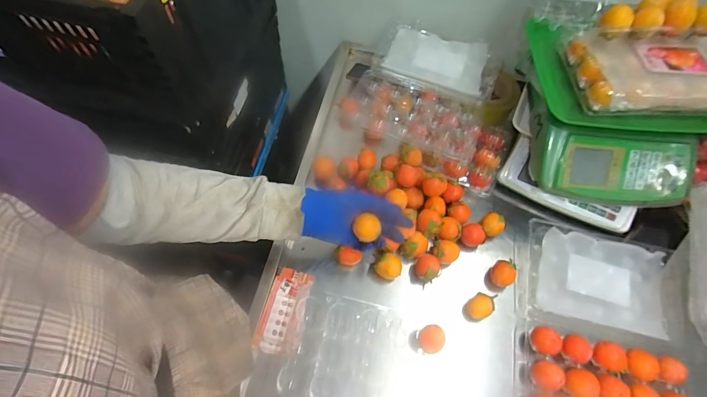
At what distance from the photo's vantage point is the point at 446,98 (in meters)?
0.680

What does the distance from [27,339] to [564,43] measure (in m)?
0.684

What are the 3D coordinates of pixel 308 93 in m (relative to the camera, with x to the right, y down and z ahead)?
(-0.133, -0.314, 1.050)

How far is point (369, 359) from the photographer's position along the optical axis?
499 mm

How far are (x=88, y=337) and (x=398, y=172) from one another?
47.9 centimetres

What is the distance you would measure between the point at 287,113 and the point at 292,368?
0.812 m

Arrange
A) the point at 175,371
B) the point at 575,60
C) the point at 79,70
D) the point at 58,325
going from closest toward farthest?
the point at 58,325 → the point at 175,371 → the point at 79,70 → the point at 575,60

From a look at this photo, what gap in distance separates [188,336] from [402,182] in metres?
0.388

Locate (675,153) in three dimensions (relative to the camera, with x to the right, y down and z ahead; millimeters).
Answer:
(486, -67, 533)

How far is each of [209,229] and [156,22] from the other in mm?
251

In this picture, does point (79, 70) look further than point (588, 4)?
No

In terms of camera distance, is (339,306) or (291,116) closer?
(339,306)

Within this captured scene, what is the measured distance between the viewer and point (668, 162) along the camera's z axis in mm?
534

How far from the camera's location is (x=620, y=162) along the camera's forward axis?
0.532 meters

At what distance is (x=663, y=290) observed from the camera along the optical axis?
0.555m

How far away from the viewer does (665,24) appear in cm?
48.2

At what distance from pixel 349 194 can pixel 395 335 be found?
21.8 cm

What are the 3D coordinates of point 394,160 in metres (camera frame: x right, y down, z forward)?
(0.073, -0.068, 0.633)

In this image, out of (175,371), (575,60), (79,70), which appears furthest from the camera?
(575,60)

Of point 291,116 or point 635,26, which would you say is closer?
point 635,26

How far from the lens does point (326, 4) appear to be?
2.699ft

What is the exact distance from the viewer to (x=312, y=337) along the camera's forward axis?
506 millimetres

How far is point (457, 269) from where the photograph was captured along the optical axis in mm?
596
